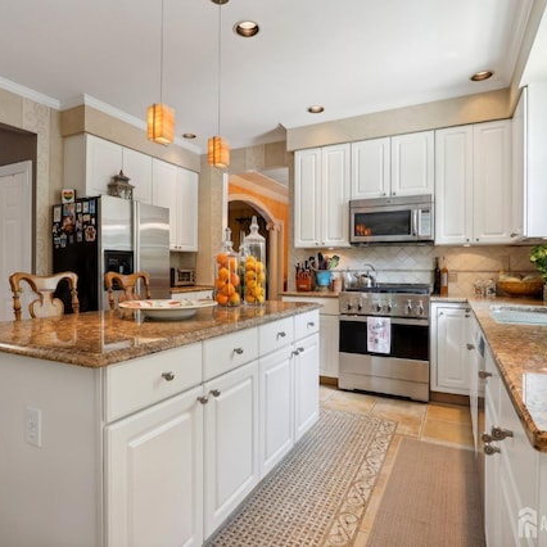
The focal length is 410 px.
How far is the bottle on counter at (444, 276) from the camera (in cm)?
390.3
